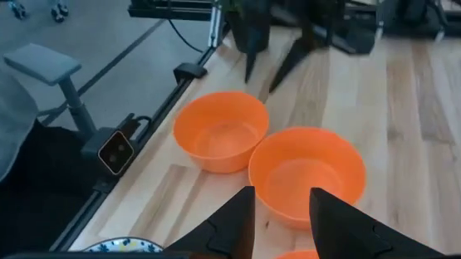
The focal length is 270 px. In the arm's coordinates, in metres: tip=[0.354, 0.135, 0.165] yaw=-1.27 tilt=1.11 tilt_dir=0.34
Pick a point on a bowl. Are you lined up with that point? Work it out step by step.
Bowl: pixel (221, 123)
Going straight down, the gripper lands: below the picture
Gap right in the picture ≈ -0.074 m
Gap up in the picture ≈ 0.235 m
Picture right, in the arm's axes = (cos(yaw), sin(yaw)) = (cos(-1.27), sin(-1.27)) = (0.296, -0.955)
Picture up, in the arm's axes = (-sin(yaw), cos(yaw)) = (0.955, 0.296)
Move = gap right × picture right + gap up × picture up = -0.074 × (0.296, -0.955) + 0.235 × (0.955, 0.296) = (0.203, 0.140) m
Goal = tip + move = (0.354, 0.135) + (0.203, 0.140) = (0.557, 0.275) m
Distance to move = √(0.203² + 0.140²) = 0.247 m
Lined up (within 0.02 m)? 0.247 ≥ 0.02, so no
